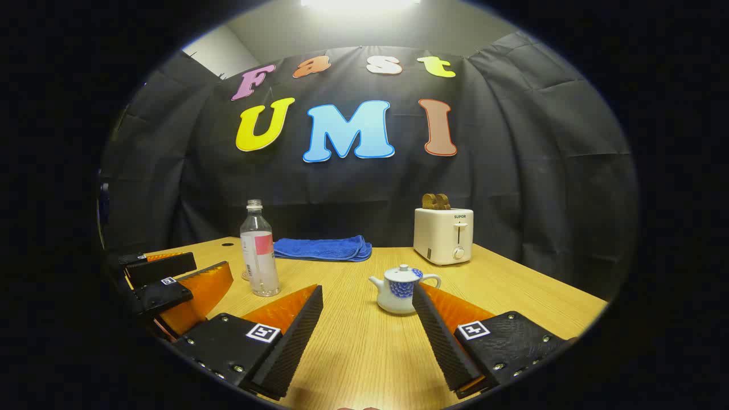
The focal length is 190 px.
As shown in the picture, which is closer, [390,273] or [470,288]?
[390,273]

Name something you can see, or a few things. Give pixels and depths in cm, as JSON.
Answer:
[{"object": "glazed white ceramic teapot", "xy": [400, 289], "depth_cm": 23.1}, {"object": "soft blue cloth towel", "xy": [321, 248], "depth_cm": 55.4}, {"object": "matt pale wood-grain worktop", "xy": [359, 341], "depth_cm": 17.1}]

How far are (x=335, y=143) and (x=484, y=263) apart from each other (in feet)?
2.234

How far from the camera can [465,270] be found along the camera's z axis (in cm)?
37.6

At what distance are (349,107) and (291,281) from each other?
29.09 inches

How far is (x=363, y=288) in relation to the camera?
336mm

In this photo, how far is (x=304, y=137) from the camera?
0.645 metres

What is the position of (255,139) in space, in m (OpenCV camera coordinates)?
(-0.486, -0.353, 0.635)

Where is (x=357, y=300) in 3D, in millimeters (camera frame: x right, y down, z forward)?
(-14, 184, 284)

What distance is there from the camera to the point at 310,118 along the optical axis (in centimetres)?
64.8

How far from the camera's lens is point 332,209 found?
2.167 feet

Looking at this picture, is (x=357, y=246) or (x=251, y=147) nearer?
(x=357, y=246)

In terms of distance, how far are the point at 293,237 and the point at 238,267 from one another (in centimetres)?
29.5

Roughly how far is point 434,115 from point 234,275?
94.8 centimetres

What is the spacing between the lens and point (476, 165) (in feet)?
2.100

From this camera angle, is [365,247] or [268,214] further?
[268,214]

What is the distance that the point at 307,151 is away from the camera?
64.4 cm

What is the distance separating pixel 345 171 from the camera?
64.8 cm
